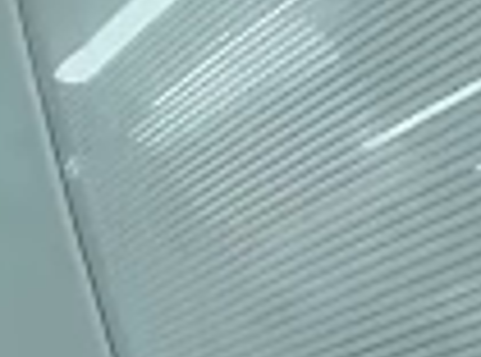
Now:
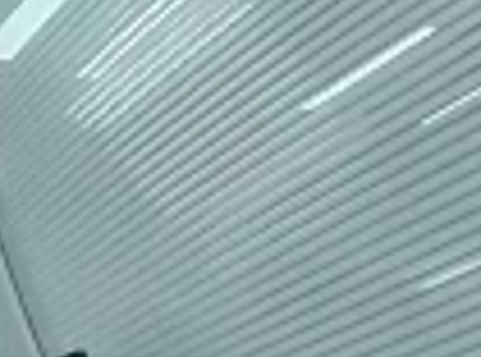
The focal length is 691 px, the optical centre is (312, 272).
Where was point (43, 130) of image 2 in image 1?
[118, 152]
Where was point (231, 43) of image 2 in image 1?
[330, 85]
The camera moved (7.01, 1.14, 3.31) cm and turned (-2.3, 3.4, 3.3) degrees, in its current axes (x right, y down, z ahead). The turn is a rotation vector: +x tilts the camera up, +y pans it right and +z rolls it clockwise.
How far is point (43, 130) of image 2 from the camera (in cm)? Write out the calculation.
Match in image 1: (118, 152)
Lens distortion: too large to triangulate
Estimated depth ≈ 123.8 cm
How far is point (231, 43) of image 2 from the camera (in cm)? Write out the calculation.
Match in image 1: (330, 85)
Lens distortion: too large to triangulate
Estimated depth ≈ 100.6 cm
